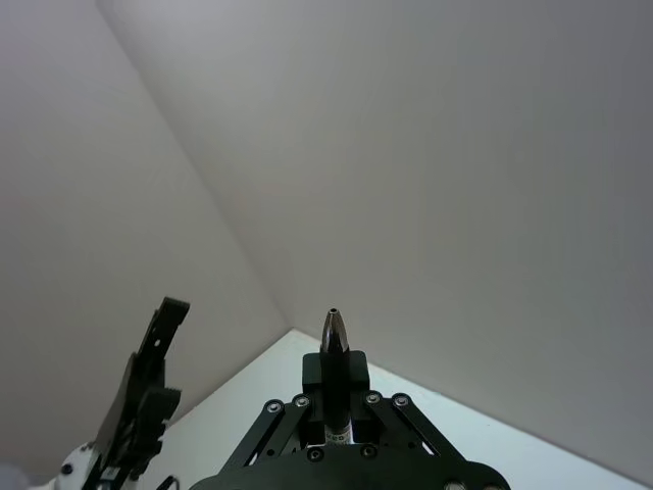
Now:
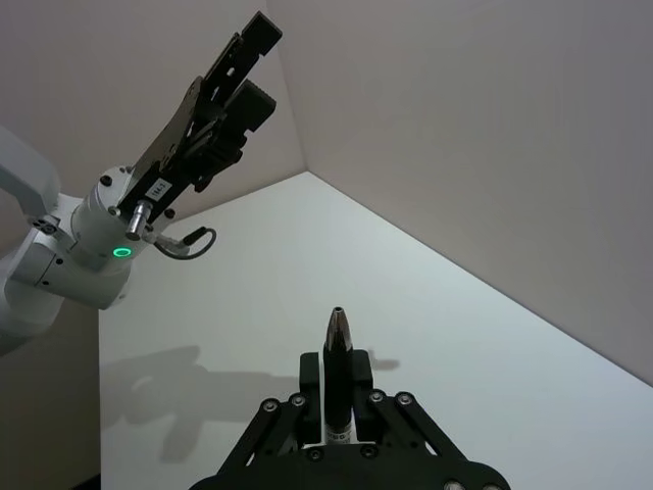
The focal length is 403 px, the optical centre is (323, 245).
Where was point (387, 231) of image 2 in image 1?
[375, 377]
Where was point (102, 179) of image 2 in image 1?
[63, 469]
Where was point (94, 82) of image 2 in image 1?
[75, 317]
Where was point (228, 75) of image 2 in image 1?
[155, 346]
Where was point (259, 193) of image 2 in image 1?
[251, 366]
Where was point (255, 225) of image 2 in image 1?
[252, 403]
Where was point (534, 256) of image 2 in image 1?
[506, 382]
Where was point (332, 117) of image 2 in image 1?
[294, 283]
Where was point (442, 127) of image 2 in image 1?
[381, 282]
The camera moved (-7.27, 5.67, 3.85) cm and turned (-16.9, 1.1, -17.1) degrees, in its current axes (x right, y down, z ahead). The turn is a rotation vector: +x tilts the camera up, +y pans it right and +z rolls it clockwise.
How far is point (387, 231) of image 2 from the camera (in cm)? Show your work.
Same point in image 1: (375, 377)
Lens distortion: small
With the camera's turn undone = (375, 377) rotated by (16.9, -1.1, 17.1) degrees = (343, 263)
Disparity in x = 343 − 387 = -44 px
Pixels from centre = 343 − 323 = 20 px
Depth = (focal length × move right − pixels from centre × move ahead) ÷ disparity = (403 × (-7.27) − 20 × 3.85) ÷ (-44) = (-2929.81 − 77) ÷ (-44) = -3006.81 ÷ (-44) = 68.3 cm
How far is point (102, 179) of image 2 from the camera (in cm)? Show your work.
Same point in image 1: (63, 469)
Lens distortion: small
With the camera's turn undone = (63, 469) rotated by (16.9, -1.1, 17.1) degrees = (40, 257)
Disparity in y = 257 − 179 = 78 px
Pixels from centre = 257 − 245 = 12 px
Depth = (focal length × move down − pixels from centre × move ahead) ÷ disparity = (403 × 5.67 − 12 × 3.85) ÷ 78 = (2285.01 − 46.2) ÷ 78 = 2238.81 ÷ 78 = 28.7 cm
